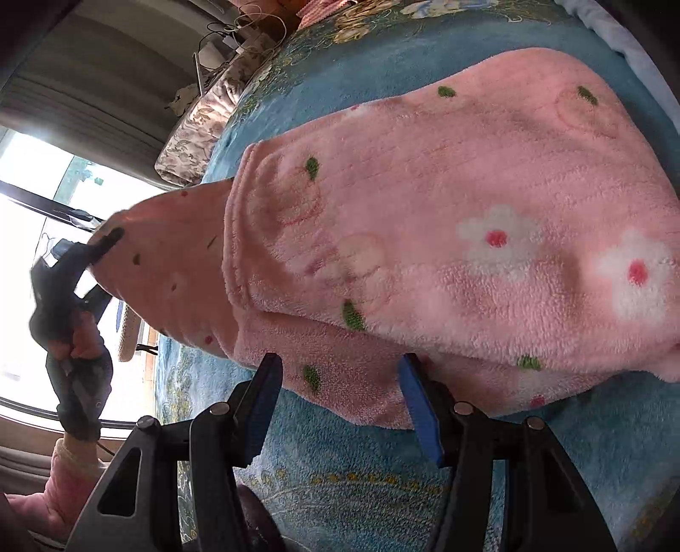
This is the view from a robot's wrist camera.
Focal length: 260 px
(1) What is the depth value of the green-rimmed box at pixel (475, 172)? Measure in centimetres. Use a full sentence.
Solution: I can't spot any green-rimmed box.
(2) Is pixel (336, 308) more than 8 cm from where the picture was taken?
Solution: yes
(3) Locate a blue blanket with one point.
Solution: (353, 471)
